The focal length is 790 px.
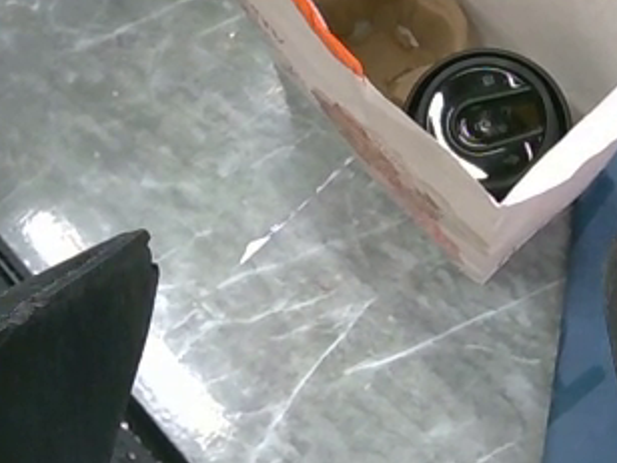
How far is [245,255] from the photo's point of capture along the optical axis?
0.521 m

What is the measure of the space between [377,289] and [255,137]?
132mm

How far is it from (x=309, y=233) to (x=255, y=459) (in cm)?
14.2

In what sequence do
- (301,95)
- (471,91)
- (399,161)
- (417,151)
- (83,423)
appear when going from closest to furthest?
1. (83,423)
2. (417,151)
3. (399,161)
4. (471,91)
5. (301,95)

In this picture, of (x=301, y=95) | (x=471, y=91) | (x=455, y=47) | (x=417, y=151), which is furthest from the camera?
(x=301, y=95)

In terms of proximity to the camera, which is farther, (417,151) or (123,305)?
(417,151)

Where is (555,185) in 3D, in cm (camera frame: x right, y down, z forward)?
(8.5, -1.6, 26.3)

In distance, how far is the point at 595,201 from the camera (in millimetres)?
485

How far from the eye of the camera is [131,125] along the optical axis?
0.550 metres

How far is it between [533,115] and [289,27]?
0.489ft

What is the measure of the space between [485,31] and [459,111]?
0.122m

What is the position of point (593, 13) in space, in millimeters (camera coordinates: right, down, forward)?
(134, -102, 350)

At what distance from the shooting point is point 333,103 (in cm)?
33.9

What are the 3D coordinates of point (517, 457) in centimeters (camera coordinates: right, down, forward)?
(12.6, 13.5, 47.4)

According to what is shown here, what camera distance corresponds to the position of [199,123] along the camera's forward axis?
1.781ft

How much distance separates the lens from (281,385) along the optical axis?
0.502 m

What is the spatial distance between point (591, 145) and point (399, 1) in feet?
0.958

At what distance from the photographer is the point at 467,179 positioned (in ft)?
0.805

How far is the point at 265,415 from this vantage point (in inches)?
19.68

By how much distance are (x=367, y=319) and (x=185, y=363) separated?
11.7 cm

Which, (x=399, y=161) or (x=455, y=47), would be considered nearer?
(x=399, y=161)

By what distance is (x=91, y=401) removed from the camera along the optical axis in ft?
0.427

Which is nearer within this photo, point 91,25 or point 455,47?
point 455,47
